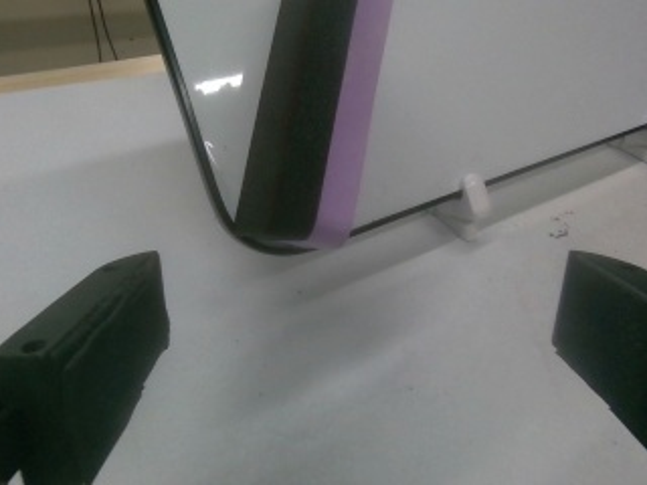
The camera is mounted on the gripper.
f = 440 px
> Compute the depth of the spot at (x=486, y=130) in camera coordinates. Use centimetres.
The spot at (x=486, y=130) sits about 22.9cm away.
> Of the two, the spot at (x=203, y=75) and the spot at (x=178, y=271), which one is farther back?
My answer is the spot at (x=178, y=271).
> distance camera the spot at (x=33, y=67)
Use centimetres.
It's about 111.6cm away.
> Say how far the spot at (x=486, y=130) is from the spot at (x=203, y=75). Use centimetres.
Estimated: 14.4cm.
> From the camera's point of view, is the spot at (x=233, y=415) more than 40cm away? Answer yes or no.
no
